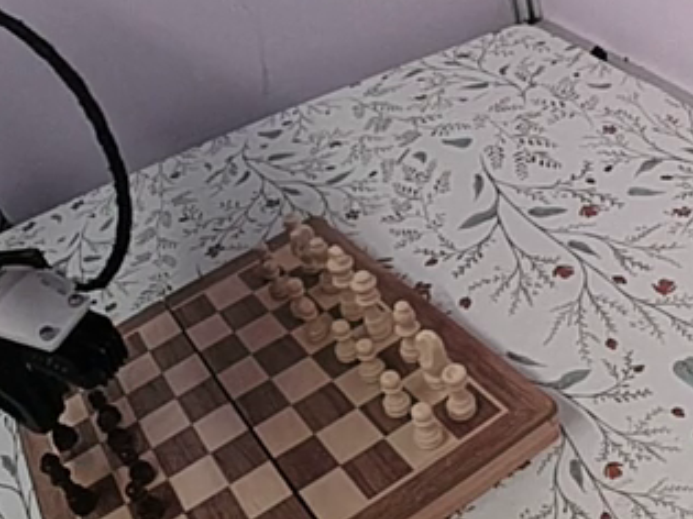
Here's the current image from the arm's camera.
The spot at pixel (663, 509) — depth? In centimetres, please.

35.3 centimetres

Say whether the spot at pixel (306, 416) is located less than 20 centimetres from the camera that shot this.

No

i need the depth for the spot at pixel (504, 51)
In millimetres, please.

840 millimetres

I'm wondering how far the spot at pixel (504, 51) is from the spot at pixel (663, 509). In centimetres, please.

61.1 centimetres

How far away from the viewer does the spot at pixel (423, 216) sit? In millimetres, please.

619 millimetres

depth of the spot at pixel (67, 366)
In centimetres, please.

35.1 centimetres

